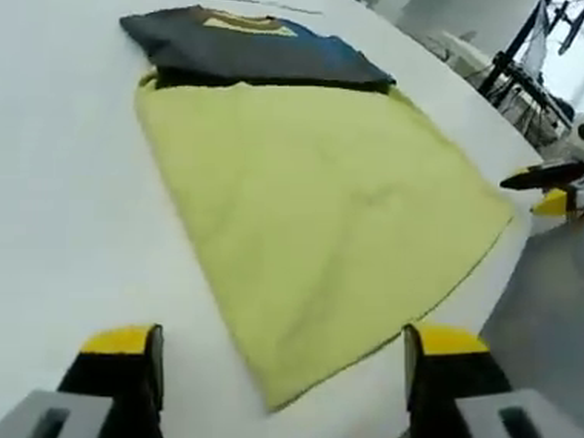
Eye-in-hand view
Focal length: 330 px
(1) Which one is closer up, pixel (x=349, y=411) or pixel (x=417, y=182)?
Solution: pixel (x=349, y=411)
(2) Tell me whether pixel (x=197, y=255) is closer to the camera than pixel (x=231, y=203).
Solution: yes
(3) What depth would a depth sensor at the camera report for pixel (x=431, y=19)? In millimeters, please.
Solution: 3899 mm
(4) depth of pixel (x=384, y=123)
In millimeters, please.
Solution: 347 mm
(5) Estimate depth: pixel (x=228, y=300). In millimeters, please.
Solution: 156 mm
(6) How far is pixel (x=431, y=19) to pixel (x=228, y=300)? In millimeters, please.
Solution: 5274 mm
(7) Pixel (x=197, y=255) is how far from pixel (x=349, y=411)? In millimeters, please.
Solution: 114 mm
(8) I need the actual distance from pixel (x=231, y=203) to pixel (x=384, y=123), not the on-screen one. In millimeters, please.
Solution: 232 mm
